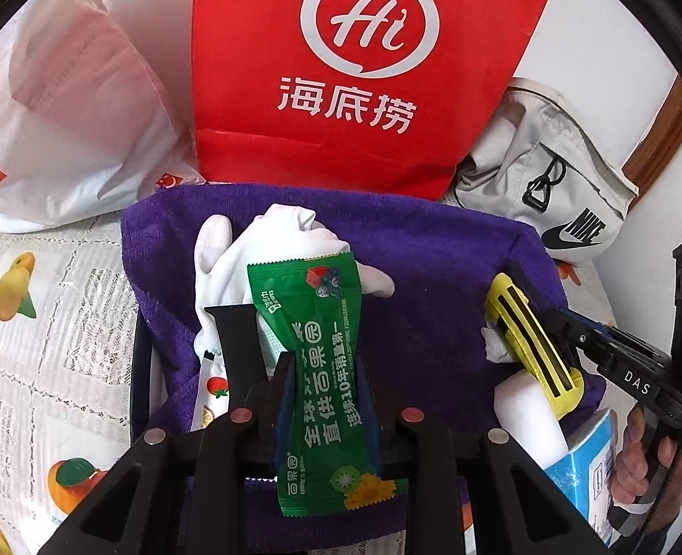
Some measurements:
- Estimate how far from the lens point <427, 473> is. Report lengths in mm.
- 53 millimetres
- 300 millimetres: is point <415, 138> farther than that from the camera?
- no
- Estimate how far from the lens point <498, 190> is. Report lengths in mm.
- 253 millimetres
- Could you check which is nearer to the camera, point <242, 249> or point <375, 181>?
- point <242, 249>
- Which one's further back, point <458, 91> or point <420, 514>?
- point <458, 91>
